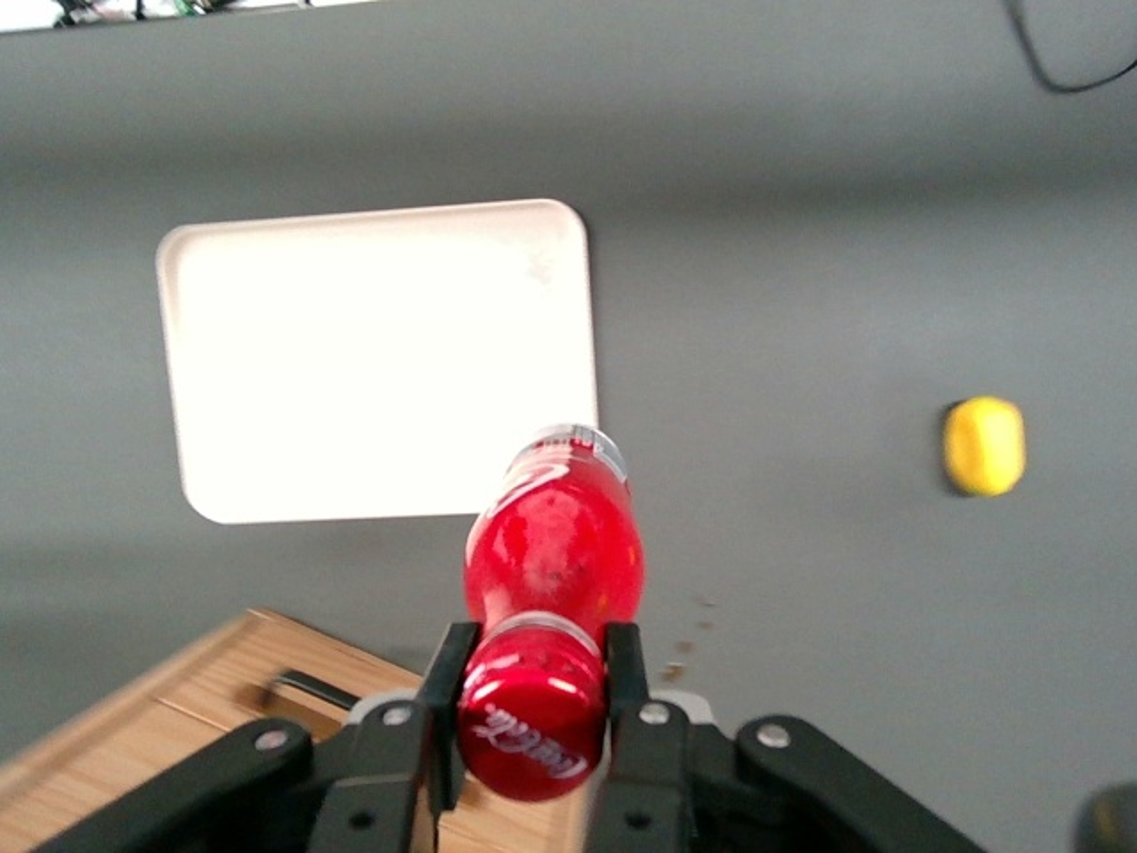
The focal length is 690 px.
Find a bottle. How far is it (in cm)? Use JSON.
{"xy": [555, 551], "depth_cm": 16.2}
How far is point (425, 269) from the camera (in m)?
0.593
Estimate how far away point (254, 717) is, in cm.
49.7
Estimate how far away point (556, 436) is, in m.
0.246
